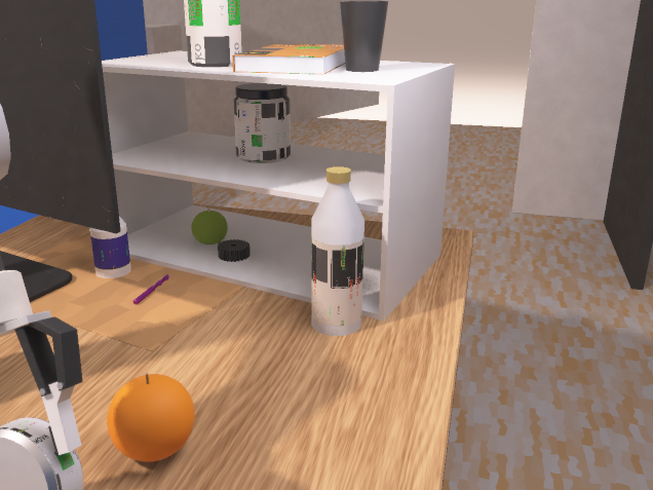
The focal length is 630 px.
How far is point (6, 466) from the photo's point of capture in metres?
0.426

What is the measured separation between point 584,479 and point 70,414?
1.355 metres

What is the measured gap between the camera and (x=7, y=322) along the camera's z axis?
43.1 cm

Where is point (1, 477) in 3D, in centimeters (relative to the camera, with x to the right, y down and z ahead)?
(-22.2, 15.8, 42.8)

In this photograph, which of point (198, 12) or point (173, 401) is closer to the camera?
point (173, 401)

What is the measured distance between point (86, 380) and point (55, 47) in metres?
0.382

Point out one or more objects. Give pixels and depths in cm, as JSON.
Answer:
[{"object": "bottle", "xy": [111, 252], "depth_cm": 95.4}, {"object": "book", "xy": [291, 59], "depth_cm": 83.8}, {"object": "jar", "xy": [262, 122], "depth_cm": 96.6}, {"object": "gear", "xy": [233, 251], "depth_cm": 100.6}]

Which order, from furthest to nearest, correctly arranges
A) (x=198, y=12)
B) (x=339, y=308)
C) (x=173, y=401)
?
1. (x=198, y=12)
2. (x=339, y=308)
3. (x=173, y=401)

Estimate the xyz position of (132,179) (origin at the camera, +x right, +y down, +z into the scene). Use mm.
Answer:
(-343, -116, 1104)

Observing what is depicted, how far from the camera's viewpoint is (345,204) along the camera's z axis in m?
0.767

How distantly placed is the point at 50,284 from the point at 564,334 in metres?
1.657

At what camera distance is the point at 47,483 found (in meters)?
0.418

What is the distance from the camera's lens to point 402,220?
2.802 feet

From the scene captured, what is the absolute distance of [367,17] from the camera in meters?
0.824

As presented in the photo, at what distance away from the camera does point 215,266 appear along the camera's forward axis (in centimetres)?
99.5

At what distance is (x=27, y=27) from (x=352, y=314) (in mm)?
522

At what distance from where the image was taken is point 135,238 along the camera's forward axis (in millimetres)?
1101
